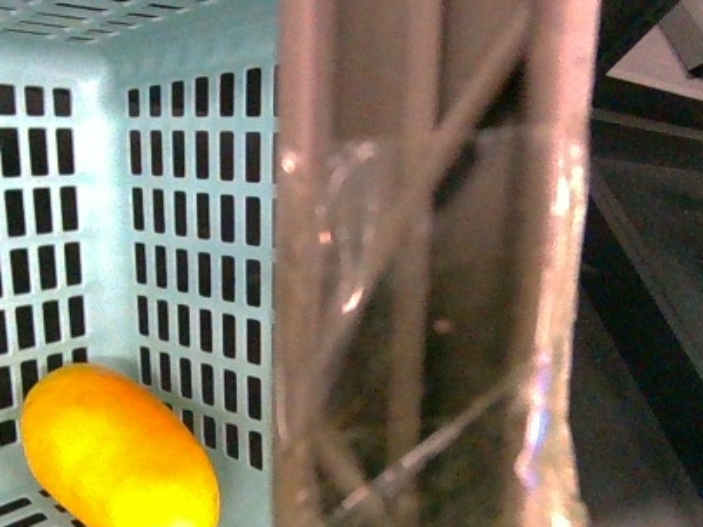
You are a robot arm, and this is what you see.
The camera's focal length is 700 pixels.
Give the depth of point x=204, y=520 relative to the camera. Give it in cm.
I'd estimate 28.5 centimeters.

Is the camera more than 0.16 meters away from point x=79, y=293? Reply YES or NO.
YES.

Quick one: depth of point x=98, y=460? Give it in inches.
Around 11.2 inches.

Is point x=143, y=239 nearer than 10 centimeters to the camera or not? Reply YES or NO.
NO.

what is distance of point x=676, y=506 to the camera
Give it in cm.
Somewhere near 77.5 centimeters.

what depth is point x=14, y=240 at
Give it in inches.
Estimated at 12.2 inches.

